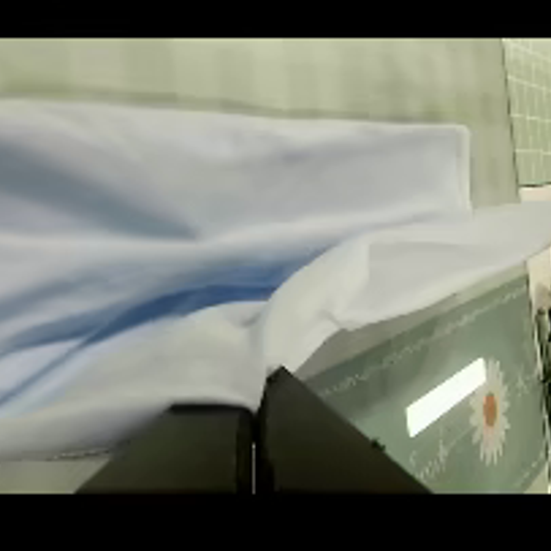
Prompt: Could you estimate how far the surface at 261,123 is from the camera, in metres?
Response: 0.467 metres.

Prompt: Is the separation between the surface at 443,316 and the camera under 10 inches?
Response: No.

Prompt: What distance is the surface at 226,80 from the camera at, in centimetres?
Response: 44.2 centimetres.

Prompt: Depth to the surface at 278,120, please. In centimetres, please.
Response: 48.2 centimetres.

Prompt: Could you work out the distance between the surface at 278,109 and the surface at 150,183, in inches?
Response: 5.7 inches.

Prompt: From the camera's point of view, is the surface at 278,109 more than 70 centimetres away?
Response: No.

